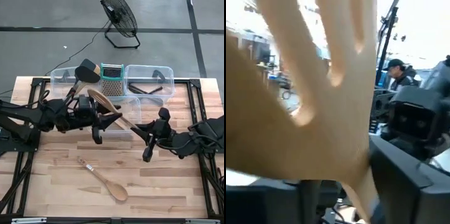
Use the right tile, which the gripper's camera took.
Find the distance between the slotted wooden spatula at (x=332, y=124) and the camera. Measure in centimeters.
8 cm
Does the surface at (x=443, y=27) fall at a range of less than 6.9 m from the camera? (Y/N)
Y
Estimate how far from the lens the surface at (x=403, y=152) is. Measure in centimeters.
8 cm
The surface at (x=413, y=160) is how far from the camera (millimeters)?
77 mm
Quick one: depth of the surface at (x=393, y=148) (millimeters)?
89 mm
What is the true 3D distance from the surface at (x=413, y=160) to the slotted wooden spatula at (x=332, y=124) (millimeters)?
33 mm
